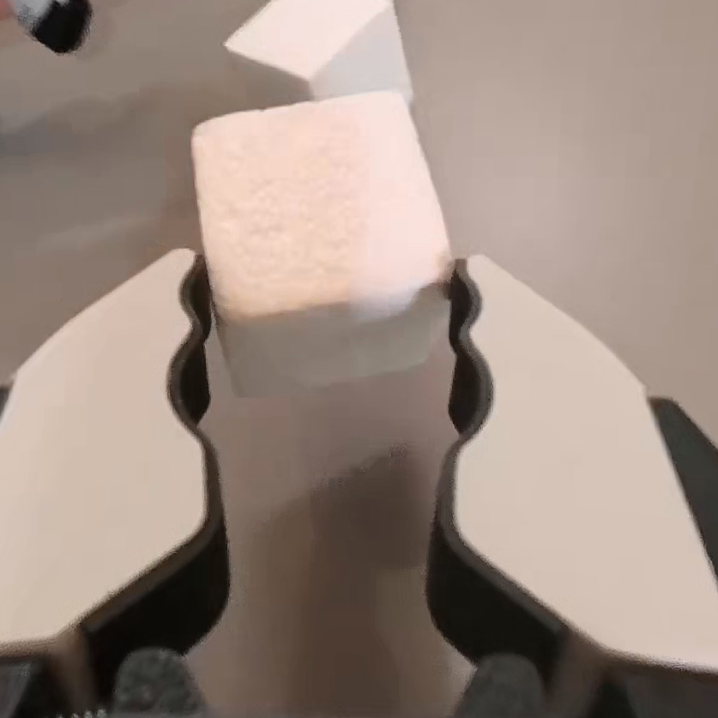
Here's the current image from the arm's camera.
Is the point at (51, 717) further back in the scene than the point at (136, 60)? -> No
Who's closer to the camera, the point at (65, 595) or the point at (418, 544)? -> point at (65, 595)
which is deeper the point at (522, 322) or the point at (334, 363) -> point at (334, 363)
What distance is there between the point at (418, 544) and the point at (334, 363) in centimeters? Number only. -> 7.2
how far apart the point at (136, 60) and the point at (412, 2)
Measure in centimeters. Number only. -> 15.4
